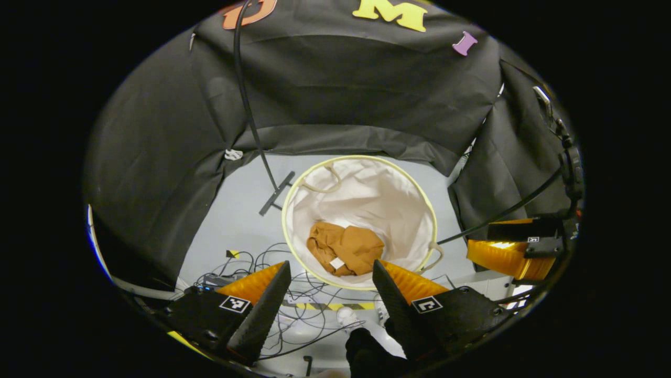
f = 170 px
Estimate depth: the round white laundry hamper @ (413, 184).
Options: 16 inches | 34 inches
16 inches
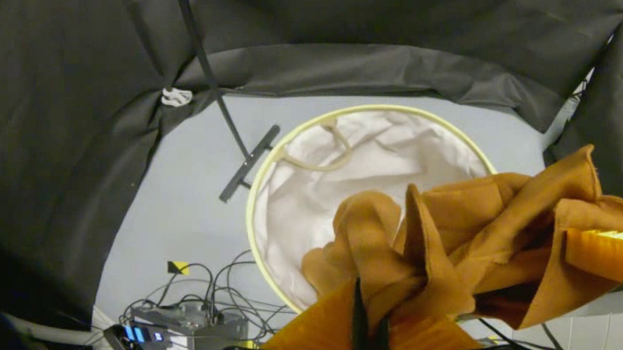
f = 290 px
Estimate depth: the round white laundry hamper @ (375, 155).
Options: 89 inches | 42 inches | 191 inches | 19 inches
19 inches
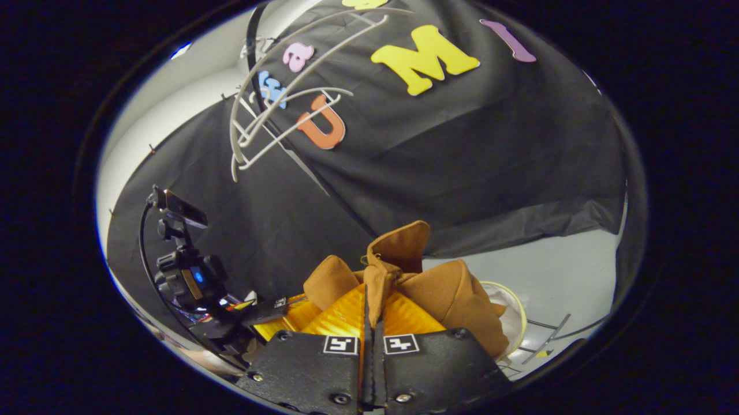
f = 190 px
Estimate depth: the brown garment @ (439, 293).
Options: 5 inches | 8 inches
5 inches
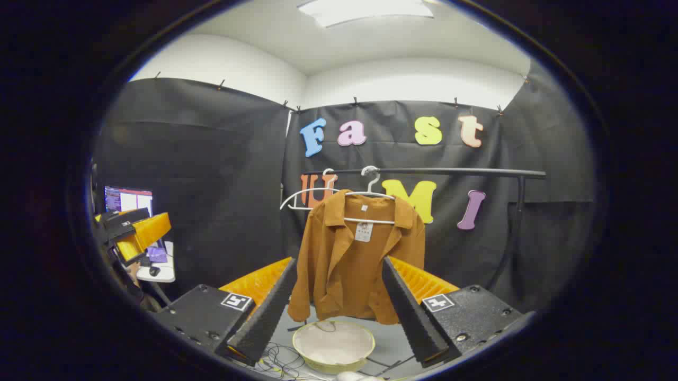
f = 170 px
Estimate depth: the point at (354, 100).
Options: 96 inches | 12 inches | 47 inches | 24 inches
47 inches
